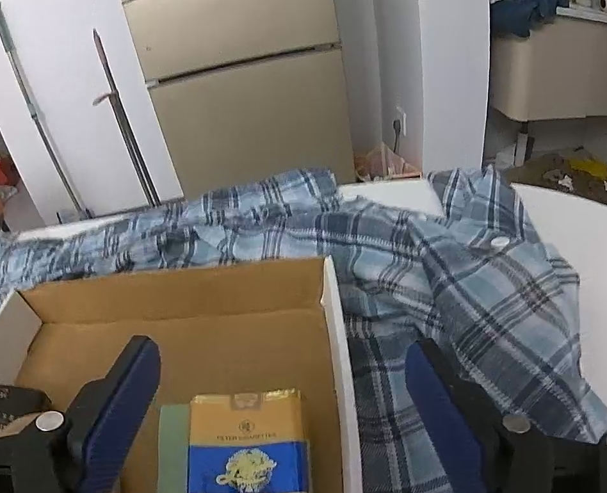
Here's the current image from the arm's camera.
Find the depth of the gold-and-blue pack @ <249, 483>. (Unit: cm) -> 14.4
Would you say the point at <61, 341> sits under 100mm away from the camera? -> No.
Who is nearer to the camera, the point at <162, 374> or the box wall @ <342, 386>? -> box wall @ <342, 386>
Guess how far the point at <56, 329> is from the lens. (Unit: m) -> 0.257
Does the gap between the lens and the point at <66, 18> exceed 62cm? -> Yes.
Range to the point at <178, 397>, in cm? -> 21.0
